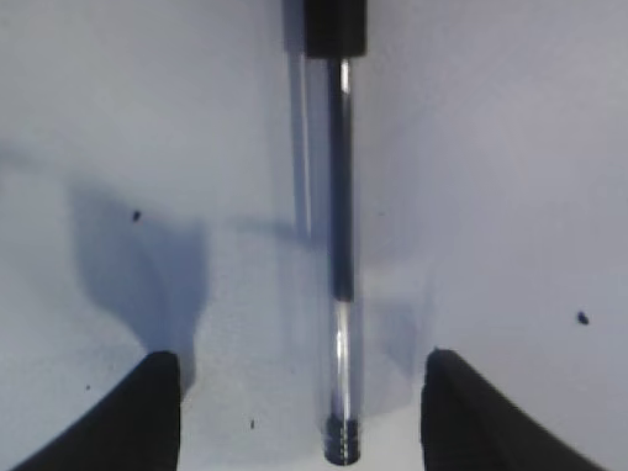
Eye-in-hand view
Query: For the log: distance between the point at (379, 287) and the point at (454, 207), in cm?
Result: around 2.2 centimetres
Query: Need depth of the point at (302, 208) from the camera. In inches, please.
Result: around 4.5 inches
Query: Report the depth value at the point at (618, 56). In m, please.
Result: around 0.110 metres
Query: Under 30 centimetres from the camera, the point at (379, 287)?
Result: yes
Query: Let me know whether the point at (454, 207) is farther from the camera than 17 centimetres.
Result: no
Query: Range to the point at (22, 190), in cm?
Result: around 11.0 centimetres
